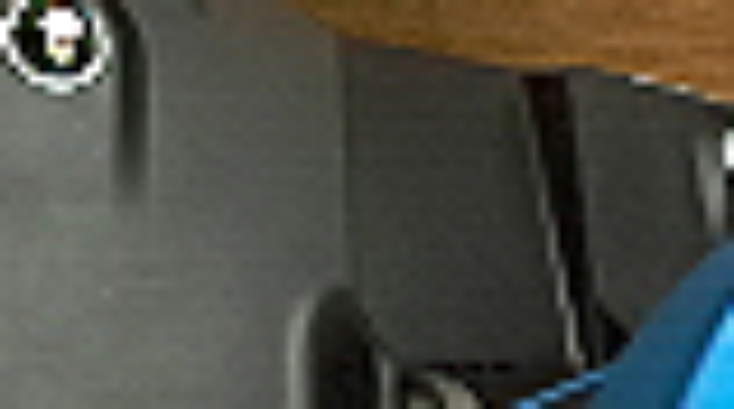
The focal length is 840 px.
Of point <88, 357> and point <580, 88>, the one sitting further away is point <580, 88>.
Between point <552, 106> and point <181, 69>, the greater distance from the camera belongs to point <552, 106>.
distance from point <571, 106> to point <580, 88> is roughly 0.020 m
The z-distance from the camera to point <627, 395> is 0.134 m.
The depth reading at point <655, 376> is 0.128 m.
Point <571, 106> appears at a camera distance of 0.636 m.
